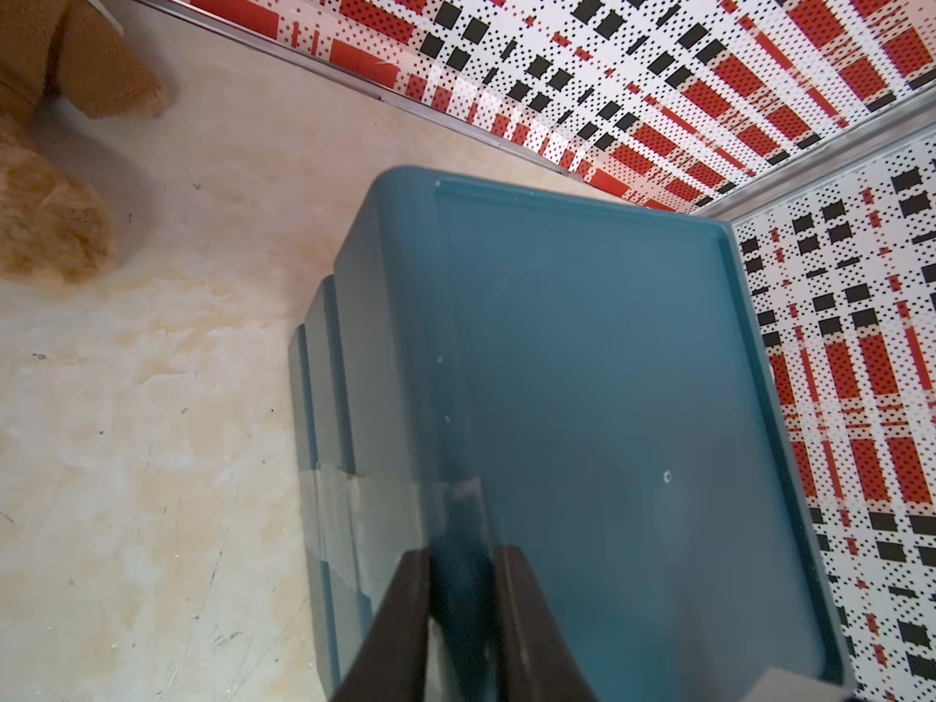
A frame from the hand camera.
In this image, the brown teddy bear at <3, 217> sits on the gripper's left.
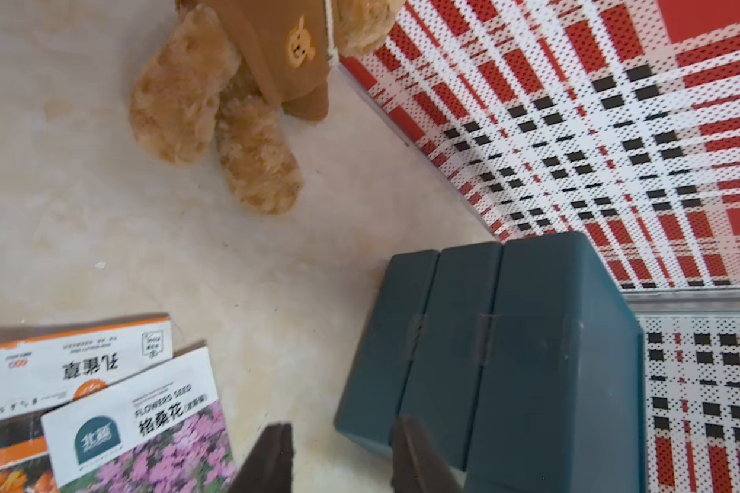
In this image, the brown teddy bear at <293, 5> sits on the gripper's left.
